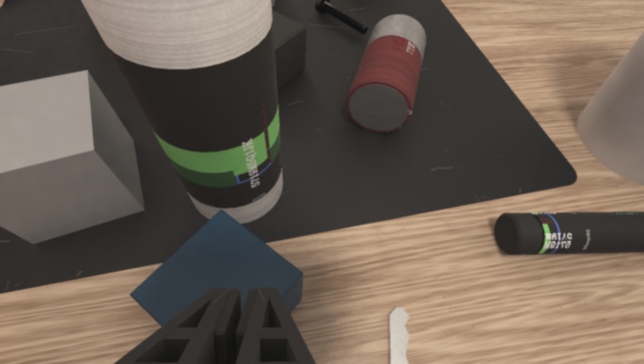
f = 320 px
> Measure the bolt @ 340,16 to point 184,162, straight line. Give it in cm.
16.9
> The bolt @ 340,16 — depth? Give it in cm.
22.1
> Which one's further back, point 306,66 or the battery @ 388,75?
point 306,66
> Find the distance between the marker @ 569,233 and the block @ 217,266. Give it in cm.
13.5
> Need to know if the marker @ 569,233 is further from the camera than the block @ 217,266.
Yes
